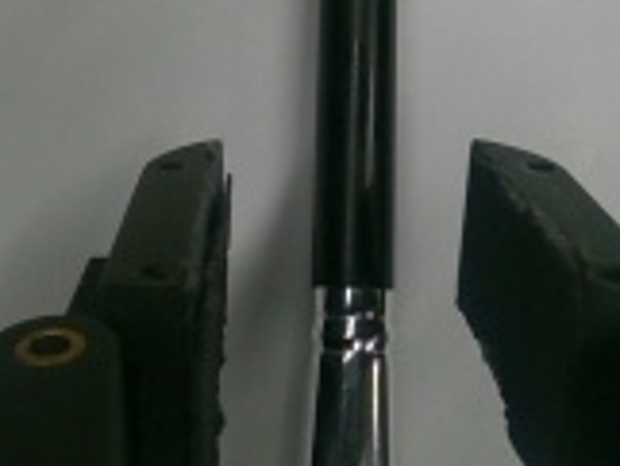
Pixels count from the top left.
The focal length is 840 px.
Depth of the thick makeup brush seen at (352, 59) from the viewer? Round it. Answer: 12 centimeters.
Depth of the spot at pixel (375, 310) from the viewer? Round it. Answer: 12 centimeters.
Depth of the spot at pixel (63, 379) from the viewer? Round it. Answer: 7 centimeters.
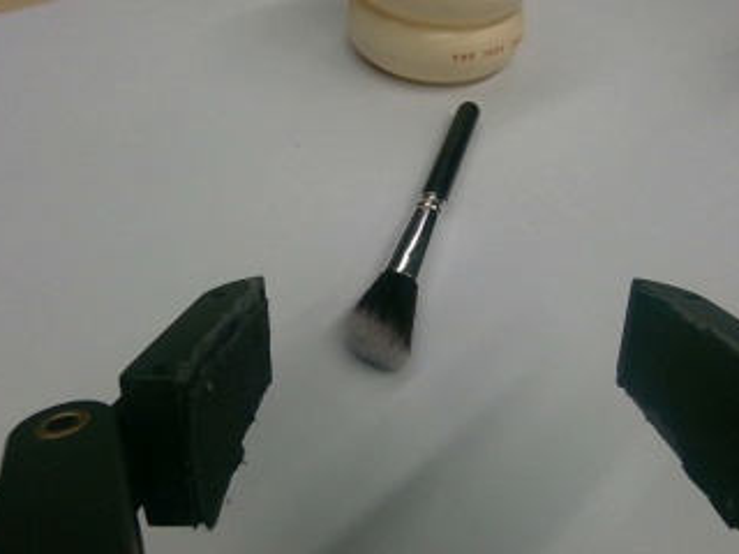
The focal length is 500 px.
Depth of the spot at pixel (192, 474) from the viewer? Round it. Answer: 7 centimeters.
Depth of the spot at pixel (229, 416) from the viewer? Round it. Answer: 8 centimeters.
Depth of the makeup brush seen at (409, 245) from the viewer? Round it. Answer: 20 centimeters.
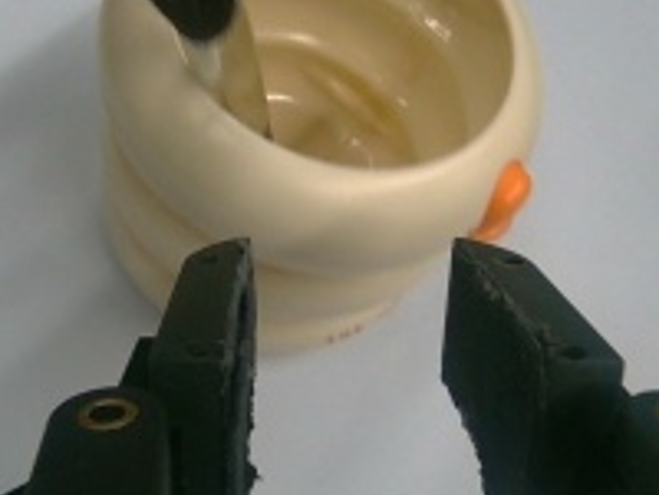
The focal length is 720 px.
Depth of the spot at pixel (607, 47) from the viewer? Round it. Answer: 32 centimeters.
Depth of the cup seen at (334, 140) from the viewer? Round it. Answer: 24 centimeters.
Depth of the spot at pixel (644, 103) from the viewer? Round it. Answer: 31 centimeters.
